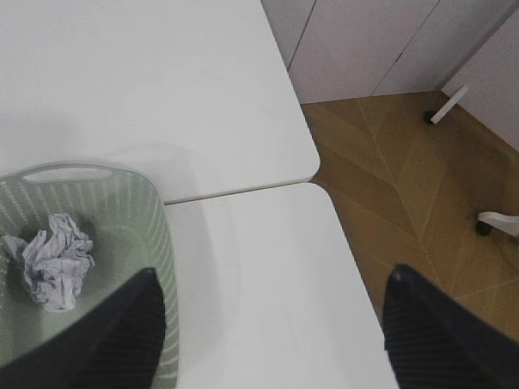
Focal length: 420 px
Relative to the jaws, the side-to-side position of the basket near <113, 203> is 14.9 centimetres left.
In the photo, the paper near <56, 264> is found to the left of the gripper.
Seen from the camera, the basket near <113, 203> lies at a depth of 41.1 centimetres.
